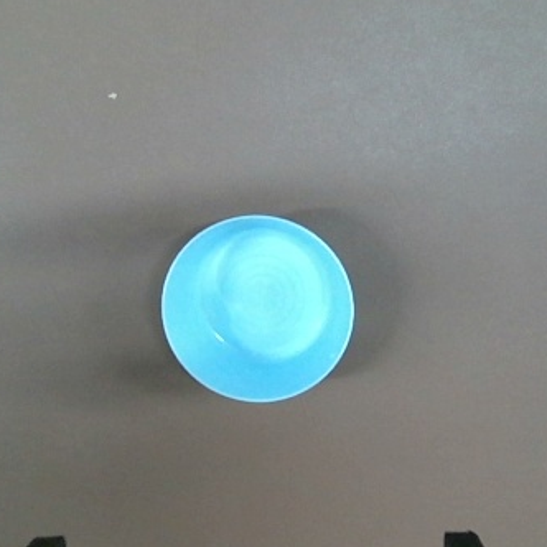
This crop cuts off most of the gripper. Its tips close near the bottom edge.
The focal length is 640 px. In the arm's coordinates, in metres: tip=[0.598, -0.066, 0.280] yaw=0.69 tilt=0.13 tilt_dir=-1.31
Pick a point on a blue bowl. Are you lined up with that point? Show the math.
Blue bowl: pixel (256, 290)
Where the gripper would land: (300, 305)
Offset right in the picture ≈ -0.030 m
Offset up in the picture ≈ 0.011 m
Picture right, in the arm's axes = (cos(yaw), sin(yaw)) = (cos(0.69), sin(0.69)) = (0.771, 0.637)
Picture up, in the arm's axes = (-sin(yaw), cos(yaw)) = (-0.637, 0.771)
Move = offset right × picture right + offset up × picture up = -0.030 × (0.771, 0.637) + 0.011 × (-0.637, 0.771) = (-0.030, -0.011) m
New position = tip + move = (0.598, -0.066) + (-0.030, -0.011) = (0.568, -0.077) m
Length of the move = √((-0.030)² + (-0.011)²) = 0.032 m
Lined up (within 0.02 m)? 0.032 ≥ 0.02, so no
